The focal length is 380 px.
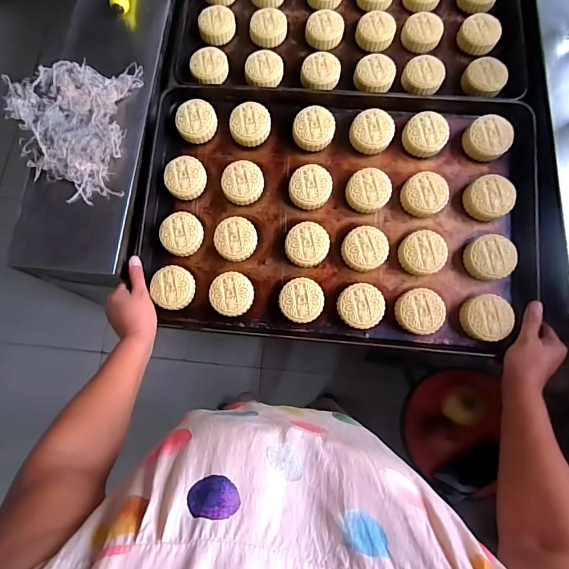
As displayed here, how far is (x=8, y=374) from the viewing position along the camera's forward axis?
5.086 feet

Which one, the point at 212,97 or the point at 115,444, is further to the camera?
the point at 212,97

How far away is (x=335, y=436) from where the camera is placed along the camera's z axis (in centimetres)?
35.4

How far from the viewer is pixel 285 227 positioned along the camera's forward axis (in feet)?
2.011

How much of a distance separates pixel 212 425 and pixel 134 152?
1.523 feet

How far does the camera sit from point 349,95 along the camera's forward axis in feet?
2.037

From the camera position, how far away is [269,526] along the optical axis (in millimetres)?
254

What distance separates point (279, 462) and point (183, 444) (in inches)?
3.08

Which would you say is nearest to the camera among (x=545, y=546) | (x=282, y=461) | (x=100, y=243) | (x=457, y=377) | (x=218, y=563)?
(x=218, y=563)

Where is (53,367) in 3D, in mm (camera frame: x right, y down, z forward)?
(-1071, 381, 1701)

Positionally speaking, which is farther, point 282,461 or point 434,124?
point 434,124

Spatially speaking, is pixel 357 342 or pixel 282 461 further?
pixel 357 342

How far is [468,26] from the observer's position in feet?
2.203

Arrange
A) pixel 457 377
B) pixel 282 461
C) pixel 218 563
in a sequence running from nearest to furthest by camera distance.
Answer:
pixel 218 563 < pixel 282 461 < pixel 457 377

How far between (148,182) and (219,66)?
0.817ft

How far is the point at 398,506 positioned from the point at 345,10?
0.798 m

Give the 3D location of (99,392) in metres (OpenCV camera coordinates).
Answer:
(-0.213, 0.123, 0.426)

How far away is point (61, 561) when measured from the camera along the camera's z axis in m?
0.204

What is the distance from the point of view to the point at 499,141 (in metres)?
0.600

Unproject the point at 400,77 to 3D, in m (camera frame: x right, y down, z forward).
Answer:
(0.200, -0.361, 0.667)

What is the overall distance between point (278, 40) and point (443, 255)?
0.483m

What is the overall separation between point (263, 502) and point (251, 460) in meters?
0.034

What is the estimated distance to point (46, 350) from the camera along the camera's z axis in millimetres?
1654
